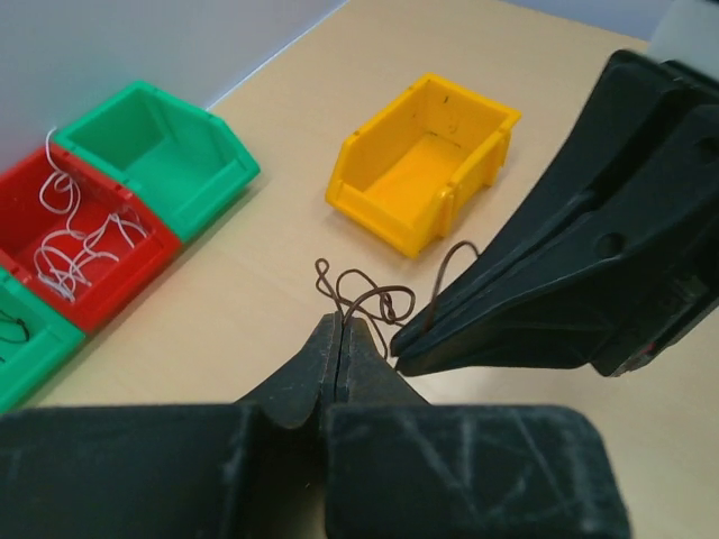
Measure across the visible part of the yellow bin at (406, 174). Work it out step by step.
True size: about 18.3 cm
Edge pixels: (372, 231), (467, 90)
Apparent size = sqrt((467 - 372)^2 + (231 - 90)^2) = 170 px
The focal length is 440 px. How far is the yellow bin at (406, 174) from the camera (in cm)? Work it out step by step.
Depth = focal length * true size / apparent size = 440 * 18.3 / 170 = 47.4 cm
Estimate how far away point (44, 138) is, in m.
0.457
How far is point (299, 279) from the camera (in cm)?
44.6
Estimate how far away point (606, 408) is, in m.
0.361
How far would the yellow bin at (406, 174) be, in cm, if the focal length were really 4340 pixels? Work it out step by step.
Depth = focal length * true size / apparent size = 4340 * 18.3 / 170 = 467.2 cm
